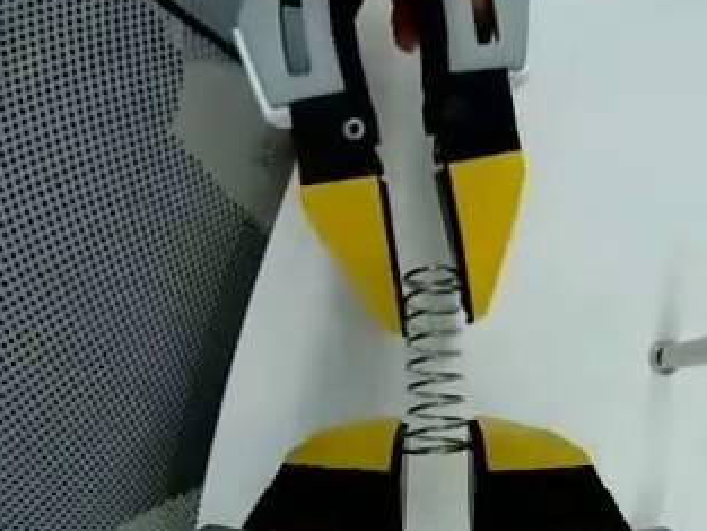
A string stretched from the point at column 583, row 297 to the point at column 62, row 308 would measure 23.0 centimeters.
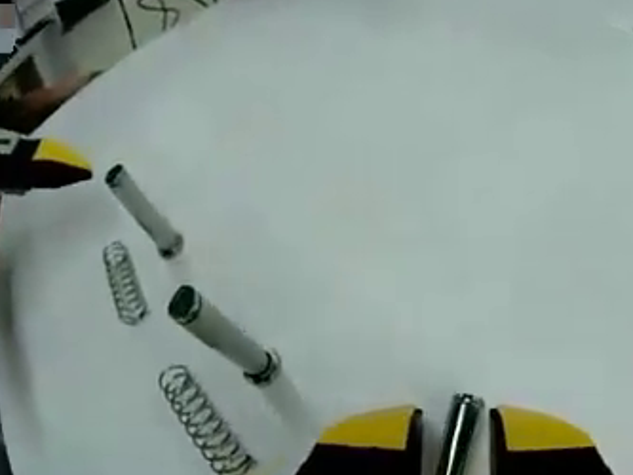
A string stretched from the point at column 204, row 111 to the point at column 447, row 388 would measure 27.3 centimeters.
